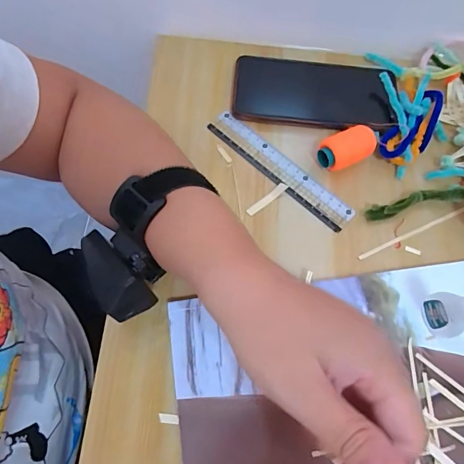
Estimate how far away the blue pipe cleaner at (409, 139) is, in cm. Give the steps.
Opposite edges: (443, 94), (381, 157)
True size ≈ 8.3 cm
Size in pixels = √((443 - 381)² + (157 - 94)²) = 88 px
Focal length ≈ 370 px
Depth = focal length · true size / size in pixels = 370 · 8.3 / 88 = 34.9 cm
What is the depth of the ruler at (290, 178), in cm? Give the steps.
Opposite edges: (216, 118), (347, 222)
True size ≈ 15.6 cm
Size in pixels = √((347 - 216)² + (222 - 118)²) = 167 px
Depth = focal length · true size / size in pixels = 370 · 15.6 / 167 = 34.6 cm
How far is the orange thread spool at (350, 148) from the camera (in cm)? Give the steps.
Opposite edges: (317, 161), (375, 135)
True size ≈ 5.9 cm
Size in pixels = √((375 - 317)² + (161 - 135)²) = 64 px
Depth = focal length · true size / size in pixels = 370 · 5.9 / 64 = 34.1 cm
